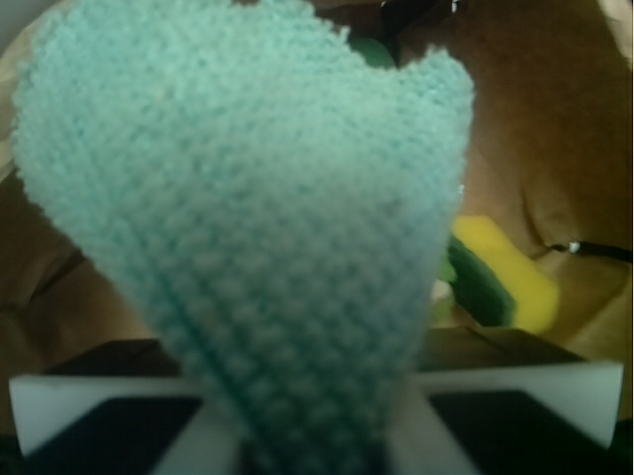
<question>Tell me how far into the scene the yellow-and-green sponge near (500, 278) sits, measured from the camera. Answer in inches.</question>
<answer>4.9 inches</answer>
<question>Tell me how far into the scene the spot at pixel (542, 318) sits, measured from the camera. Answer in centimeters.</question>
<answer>11.7 centimeters</answer>
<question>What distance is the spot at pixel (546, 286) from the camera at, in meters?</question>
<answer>0.120 meters</answer>
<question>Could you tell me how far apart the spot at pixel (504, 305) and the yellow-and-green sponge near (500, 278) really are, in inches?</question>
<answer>0.4 inches</answer>
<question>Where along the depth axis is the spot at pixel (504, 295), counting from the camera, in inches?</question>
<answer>4.7 inches</answer>
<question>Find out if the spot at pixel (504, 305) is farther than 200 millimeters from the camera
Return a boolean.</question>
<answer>False</answer>
